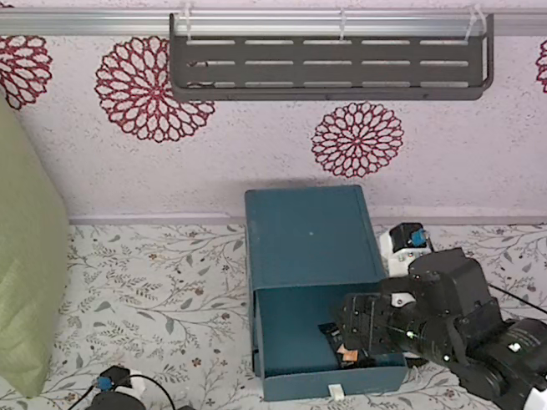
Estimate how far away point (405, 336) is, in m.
0.67
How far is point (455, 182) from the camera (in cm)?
123.2
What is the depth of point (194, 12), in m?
0.94
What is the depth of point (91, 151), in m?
1.16
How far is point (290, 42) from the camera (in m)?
0.96
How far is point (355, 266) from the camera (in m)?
0.88
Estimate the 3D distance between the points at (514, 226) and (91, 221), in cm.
85.0
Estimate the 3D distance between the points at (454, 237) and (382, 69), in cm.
41.7
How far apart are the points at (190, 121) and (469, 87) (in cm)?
47.2
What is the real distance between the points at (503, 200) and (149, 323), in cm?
75.1
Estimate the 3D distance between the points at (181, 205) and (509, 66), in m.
0.65
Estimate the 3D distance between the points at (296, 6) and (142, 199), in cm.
48.5
